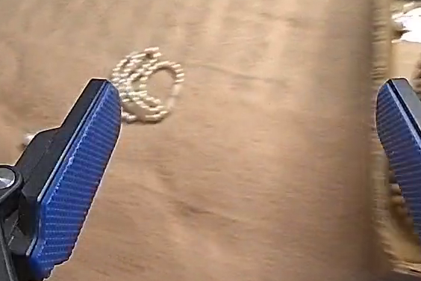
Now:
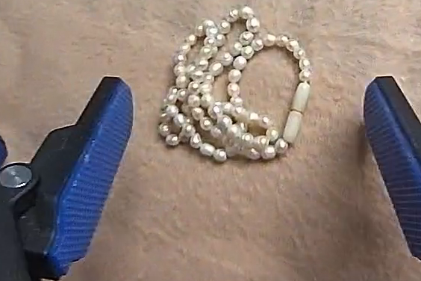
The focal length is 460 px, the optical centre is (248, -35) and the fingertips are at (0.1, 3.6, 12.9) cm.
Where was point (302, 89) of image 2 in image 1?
[176, 87]
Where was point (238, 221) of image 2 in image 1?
[133, 153]
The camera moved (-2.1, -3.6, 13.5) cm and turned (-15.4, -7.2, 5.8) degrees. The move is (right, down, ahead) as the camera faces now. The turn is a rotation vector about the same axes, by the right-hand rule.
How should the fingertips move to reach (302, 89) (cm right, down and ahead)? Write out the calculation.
Same point in image 1: (176, 87)
Lens distortion: small
With the camera's turn undone = (176, 87) rotated by (15.4, 7.2, -5.8) degrees = (242, -36)
Parallax in y = -36 − 89 = -125 px
Pixels from centre = -36 − (-35) = -1 px
Depth = (focal length × move down − pixels from centre × move ahead) / parallax = (460 × (-3.6) − (-1) × 13.5) / (-125) = (-1656 − (-13.5)) / (-125) = -1642.5 / (-125) = 13.1 cm
Right of the camera = (x − centre x) × depth / focal length = (302 − 248) × 13.1 / 460 = 1.5 cm
Down from the camera = (y − centre y) × depth / focal length = (89 − (-35)) × 13.1 / 460 = 3.5 cm
Offset = (right, down, depth) − fingertips = (1.5, 3.5, 13.1) − (0.1, 3.6, 12.9) = (1.4, -0.1, 0.2) cm
Would closing now pinch that exact spot? yes
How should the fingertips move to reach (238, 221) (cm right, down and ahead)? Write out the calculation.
Same point in image 1: (133, 153)
Lens distortion: noticeable, but triangulation still works here
With the camera's turn undone = (133, 153) rotated by (15.4, 7.2, -5.8) degrees = (211, 25)
Parallax in y = 25 − 221 = -196 px
Pixels from centre = 25 − (-35) = 60 px
Depth = (focal length × move down − pixels from centre × move ahead) / parallax = (460 × (-3.6) − 60 × 13.5) / (-196) = (-1656 − 810) / (-196) = -2466 / (-196) = 12.6 cm
Right of the camera ≈ -0.3 cm
Down from the camera ≈ 7.9 cm
Offset = (right, down, depth) − fingertips = (-0.3, 7.9, 12.6) − (0.1, 3.6, 12.9) = (-0.4, 4.3, -0.3) cm
Would closing now pinch that exact spot? no
